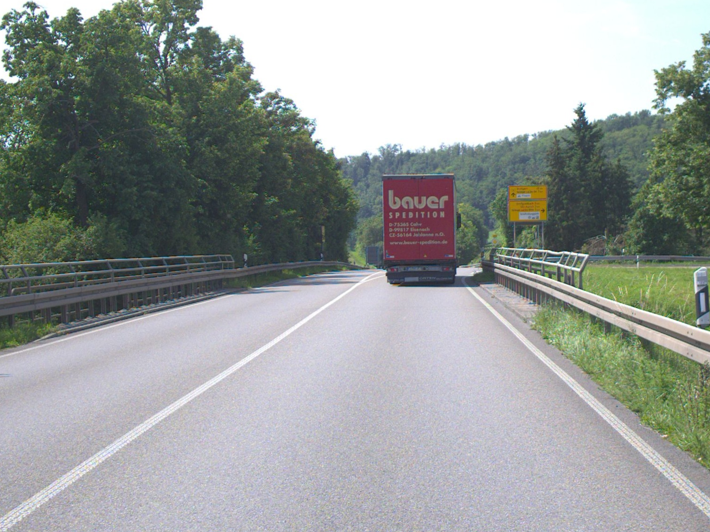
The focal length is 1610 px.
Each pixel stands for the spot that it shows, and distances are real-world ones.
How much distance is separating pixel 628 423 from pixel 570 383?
3836 mm

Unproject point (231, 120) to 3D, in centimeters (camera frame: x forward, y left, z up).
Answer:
(6693, 515, 601)

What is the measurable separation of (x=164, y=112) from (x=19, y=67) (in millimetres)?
5471

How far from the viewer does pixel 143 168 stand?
190 feet

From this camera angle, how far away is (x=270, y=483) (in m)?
10.2

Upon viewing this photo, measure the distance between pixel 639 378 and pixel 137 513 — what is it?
296 inches

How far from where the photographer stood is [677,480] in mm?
10341

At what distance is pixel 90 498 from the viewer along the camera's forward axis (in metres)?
9.75

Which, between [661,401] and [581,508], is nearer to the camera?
[581,508]

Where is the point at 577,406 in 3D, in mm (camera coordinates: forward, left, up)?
(15044, -2085, -1305)

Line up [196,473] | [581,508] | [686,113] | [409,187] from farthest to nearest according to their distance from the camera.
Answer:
[686,113], [409,187], [196,473], [581,508]

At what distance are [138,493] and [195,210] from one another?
165ft

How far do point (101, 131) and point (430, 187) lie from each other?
1244 cm

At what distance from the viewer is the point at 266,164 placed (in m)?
68.0

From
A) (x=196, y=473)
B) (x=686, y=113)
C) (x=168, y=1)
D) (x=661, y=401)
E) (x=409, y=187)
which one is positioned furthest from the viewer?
(x=686, y=113)

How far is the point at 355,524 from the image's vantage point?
28.6 ft

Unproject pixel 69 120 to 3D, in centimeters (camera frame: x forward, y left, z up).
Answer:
(5824, 1031, 522)

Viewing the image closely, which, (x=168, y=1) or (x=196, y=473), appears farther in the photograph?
(x=168, y=1)

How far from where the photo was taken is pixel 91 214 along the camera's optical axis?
5925cm

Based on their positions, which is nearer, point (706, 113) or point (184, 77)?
point (184, 77)

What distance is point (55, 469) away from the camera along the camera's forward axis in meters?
10.9

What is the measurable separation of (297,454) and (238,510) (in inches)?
96.7

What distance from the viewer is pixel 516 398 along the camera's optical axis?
51.5 ft
